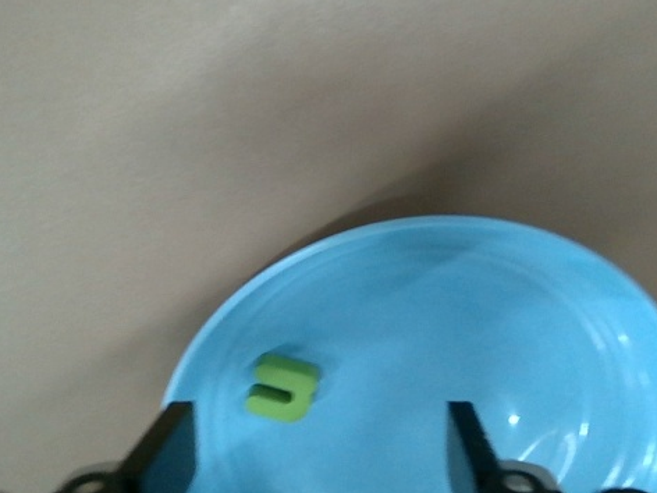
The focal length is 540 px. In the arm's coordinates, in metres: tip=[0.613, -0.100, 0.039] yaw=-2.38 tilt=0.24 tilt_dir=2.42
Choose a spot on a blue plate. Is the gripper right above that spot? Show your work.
Blue plate: at (532, 337)
Where the gripper would land: (325, 349)
Error right in the picture ≈ 0.078 m
Error up in the picture ≈ 0.005 m
Picture right, in the arm's axes = (cos(yaw), sin(yaw)) = (cos(-2.38), sin(-2.38)) = (-0.724, -0.690)
Picture up, in the arm's axes = (-sin(yaw), cos(yaw)) = (0.690, -0.724)
Move = error right × picture right + error up × picture up = 0.078 × (-0.724, -0.690) + 0.005 × (0.690, -0.724) = (-0.053, -0.057) m
Goal = tip + move = (0.613, -0.100) + (-0.053, -0.057) = (0.560, -0.157) m
Length of the move = √((-0.053)² + (-0.057)²) = 0.078 m
Lined up (within 0.02 m)? 0.078 ≥ 0.02, so no
